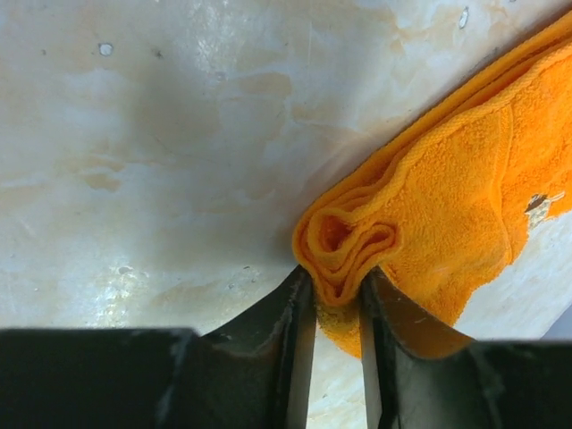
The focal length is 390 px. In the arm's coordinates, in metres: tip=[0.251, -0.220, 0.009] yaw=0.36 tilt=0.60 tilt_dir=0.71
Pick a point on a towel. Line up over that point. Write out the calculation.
Towel: at (524, 145)
Where the gripper would land: (334, 264)
Offset right in the picture ≈ 0.083 m
Offset up in the picture ≈ 0.033 m
Picture right, in the arm's axes = (cos(yaw), sin(yaw)) = (cos(0.36), sin(0.36)) = (0.936, 0.352)
Picture up, in the arm's axes = (-sin(yaw), cos(yaw)) = (-0.352, 0.936)
Move = offset right * picture right + offset up * picture up = 0.083 * (0.936, 0.352) + 0.033 * (-0.352, 0.936) = (0.066, 0.060) m
Target = tip + move = (0.251, -0.220) + (0.066, 0.060) = (0.317, -0.160) m
Length of the move = sqrt(0.066^2 + 0.060^2) = 0.089 m
Lined up to begin with (within 0.02 m)? 0.089 >= 0.02, so no
